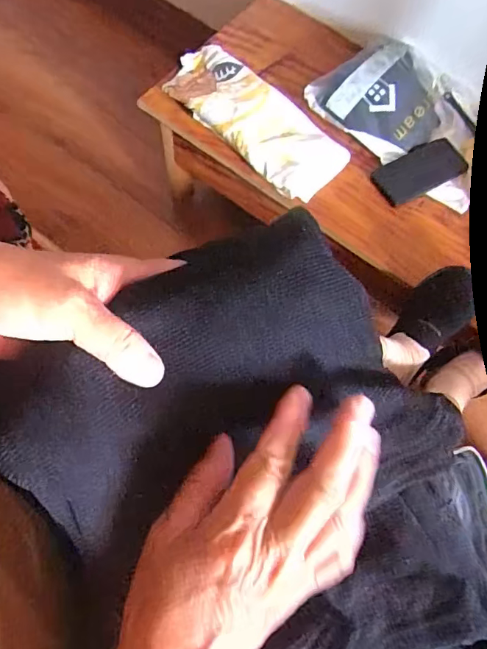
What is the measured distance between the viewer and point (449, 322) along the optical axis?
2.375 feet

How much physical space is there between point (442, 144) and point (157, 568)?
93.0 cm

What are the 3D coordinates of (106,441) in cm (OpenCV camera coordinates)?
(-7.0, 6.0, 24.4)

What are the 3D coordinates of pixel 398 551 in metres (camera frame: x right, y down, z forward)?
(0.097, 0.142, 0.297)

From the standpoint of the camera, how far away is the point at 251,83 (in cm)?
89.7

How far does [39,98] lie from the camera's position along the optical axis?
118.6 centimetres

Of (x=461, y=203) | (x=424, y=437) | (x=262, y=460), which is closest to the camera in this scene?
(x=262, y=460)

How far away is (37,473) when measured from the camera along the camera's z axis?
22.9cm

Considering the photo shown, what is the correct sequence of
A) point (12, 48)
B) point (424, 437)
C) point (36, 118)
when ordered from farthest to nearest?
1. point (12, 48)
2. point (36, 118)
3. point (424, 437)

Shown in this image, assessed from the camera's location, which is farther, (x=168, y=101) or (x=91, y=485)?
(x=168, y=101)

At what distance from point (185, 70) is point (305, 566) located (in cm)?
95.3

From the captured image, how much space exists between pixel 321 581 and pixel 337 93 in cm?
87.6

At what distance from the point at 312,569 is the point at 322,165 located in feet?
2.458

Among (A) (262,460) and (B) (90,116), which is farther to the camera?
(B) (90,116)

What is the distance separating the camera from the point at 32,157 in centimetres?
126.1

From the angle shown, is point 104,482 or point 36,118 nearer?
point 104,482

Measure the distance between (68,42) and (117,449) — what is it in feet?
5.014

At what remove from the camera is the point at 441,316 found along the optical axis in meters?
0.729

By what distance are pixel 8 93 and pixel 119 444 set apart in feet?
4.075

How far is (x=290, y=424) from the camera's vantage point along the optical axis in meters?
0.232

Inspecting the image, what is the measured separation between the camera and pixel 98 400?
0.241 metres

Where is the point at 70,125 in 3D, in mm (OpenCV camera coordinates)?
(-447, -513, 1224)

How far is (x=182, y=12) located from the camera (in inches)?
52.43
